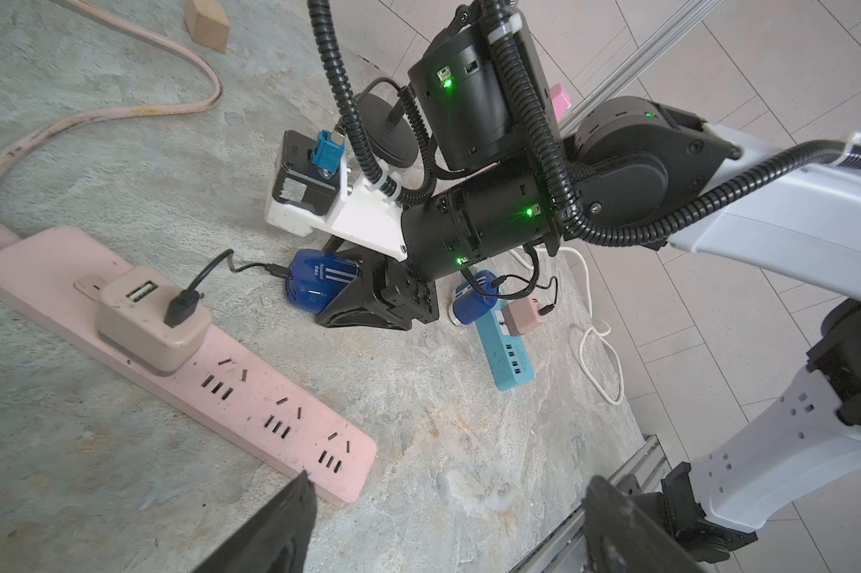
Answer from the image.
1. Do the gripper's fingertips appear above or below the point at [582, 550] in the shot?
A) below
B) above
B)
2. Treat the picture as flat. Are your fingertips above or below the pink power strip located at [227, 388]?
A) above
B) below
B)
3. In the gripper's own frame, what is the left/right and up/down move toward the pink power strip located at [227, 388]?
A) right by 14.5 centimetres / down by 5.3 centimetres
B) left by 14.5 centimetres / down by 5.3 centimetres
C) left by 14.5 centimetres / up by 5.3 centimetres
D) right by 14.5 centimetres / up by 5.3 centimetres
B)
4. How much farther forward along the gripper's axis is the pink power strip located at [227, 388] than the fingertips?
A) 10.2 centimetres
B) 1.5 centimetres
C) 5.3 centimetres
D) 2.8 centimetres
A)
